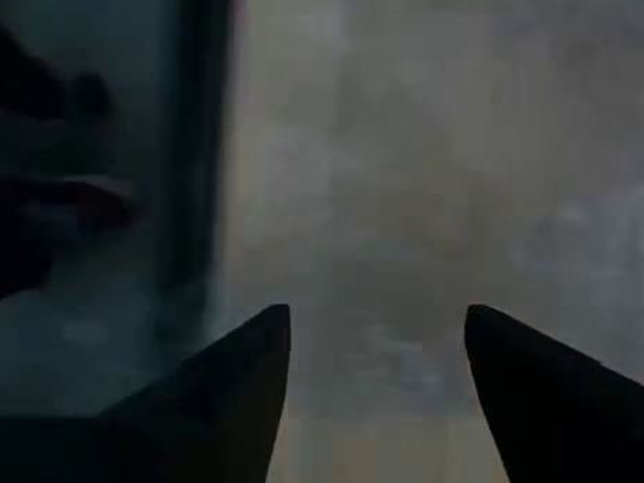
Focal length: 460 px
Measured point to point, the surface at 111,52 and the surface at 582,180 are 13.5 centimetres apart.
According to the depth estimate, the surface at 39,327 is 13.1 centimetres from the camera.
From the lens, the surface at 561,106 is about 11.9 centimetres away.
